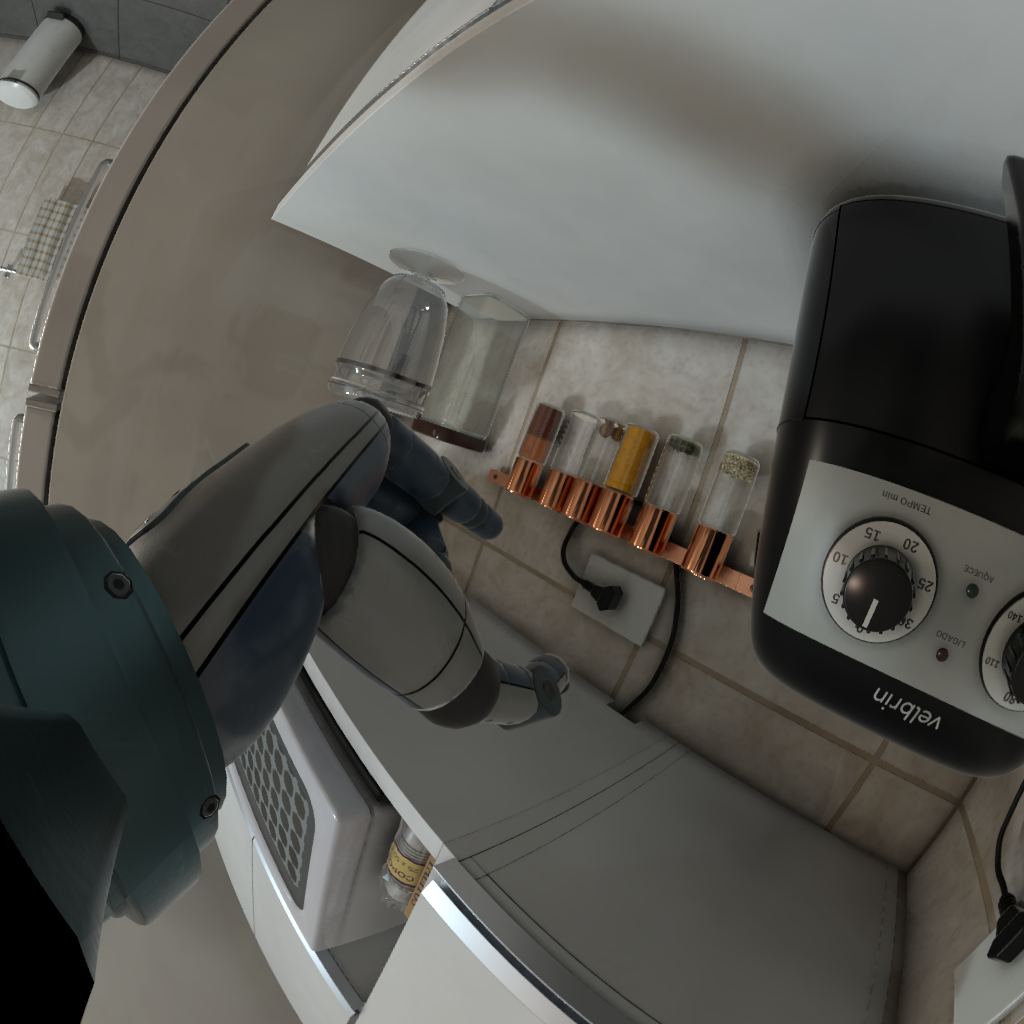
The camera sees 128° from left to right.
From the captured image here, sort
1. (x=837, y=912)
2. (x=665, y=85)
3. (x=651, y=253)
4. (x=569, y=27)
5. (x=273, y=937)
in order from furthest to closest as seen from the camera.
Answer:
1. (x=273, y=937)
2. (x=651, y=253)
3. (x=837, y=912)
4. (x=665, y=85)
5. (x=569, y=27)

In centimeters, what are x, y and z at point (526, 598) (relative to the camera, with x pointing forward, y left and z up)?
(71.9, -2.3, -13.7)

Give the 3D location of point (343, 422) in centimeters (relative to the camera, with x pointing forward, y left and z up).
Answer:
(10.1, 4.0, 2.1)

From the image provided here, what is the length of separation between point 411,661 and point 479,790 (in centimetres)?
31.5

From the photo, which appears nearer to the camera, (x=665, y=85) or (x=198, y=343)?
(x=665, y=85)

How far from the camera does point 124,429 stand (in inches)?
24.19

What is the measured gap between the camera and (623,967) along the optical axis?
177 millimetres

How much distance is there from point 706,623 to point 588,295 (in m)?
0.47

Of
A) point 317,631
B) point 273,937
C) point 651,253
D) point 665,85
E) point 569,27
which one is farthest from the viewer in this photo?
point 273,937

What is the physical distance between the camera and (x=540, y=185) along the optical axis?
1.175 feet

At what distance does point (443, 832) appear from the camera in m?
0.27

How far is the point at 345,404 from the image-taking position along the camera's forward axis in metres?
0.11

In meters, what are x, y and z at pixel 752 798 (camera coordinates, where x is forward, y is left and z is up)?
(0.401, -0.274, -0.327)

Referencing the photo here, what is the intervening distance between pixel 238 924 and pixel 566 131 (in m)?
1.64

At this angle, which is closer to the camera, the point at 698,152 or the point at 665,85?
the point at 665,85

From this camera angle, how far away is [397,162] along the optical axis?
369 millimetres

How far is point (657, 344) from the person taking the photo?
2.027 ft

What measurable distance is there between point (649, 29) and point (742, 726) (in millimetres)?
637

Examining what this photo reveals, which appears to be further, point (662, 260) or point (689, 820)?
point (662, 260)

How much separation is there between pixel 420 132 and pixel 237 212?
1.856ft

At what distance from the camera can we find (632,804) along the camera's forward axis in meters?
0.36

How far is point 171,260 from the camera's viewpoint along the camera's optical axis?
570 millimetres

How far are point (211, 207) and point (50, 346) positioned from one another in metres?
0.39
